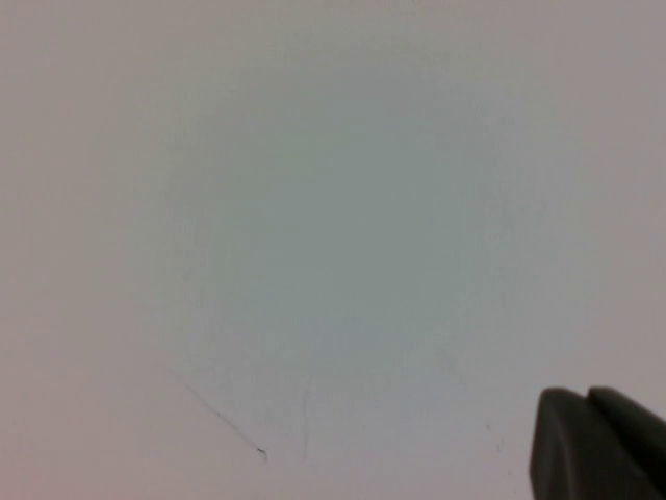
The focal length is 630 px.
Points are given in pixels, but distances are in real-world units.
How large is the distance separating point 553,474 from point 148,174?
0.319 meters

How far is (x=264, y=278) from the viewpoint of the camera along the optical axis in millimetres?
369

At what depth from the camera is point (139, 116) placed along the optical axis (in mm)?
374

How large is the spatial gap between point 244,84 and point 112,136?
0.275 ft

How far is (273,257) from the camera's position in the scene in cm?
36.9

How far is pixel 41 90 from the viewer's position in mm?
377

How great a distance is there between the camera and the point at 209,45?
1.213 ft

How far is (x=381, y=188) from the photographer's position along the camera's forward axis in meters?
0.363

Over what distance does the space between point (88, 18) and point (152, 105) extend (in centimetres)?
6.3

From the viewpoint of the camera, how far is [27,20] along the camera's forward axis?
37.5 centimetres

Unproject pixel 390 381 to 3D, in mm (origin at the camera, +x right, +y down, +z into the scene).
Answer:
(34, 68, 363)

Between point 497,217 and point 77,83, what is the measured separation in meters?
0.257

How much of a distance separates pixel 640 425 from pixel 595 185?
0.931ft

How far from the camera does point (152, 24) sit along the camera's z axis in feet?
1.220

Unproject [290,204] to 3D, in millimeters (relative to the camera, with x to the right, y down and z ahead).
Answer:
(-23, -34, 368)

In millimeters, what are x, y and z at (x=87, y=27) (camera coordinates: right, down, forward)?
(-143, -138, 374)

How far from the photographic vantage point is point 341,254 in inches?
14.38

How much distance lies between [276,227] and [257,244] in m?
0.015
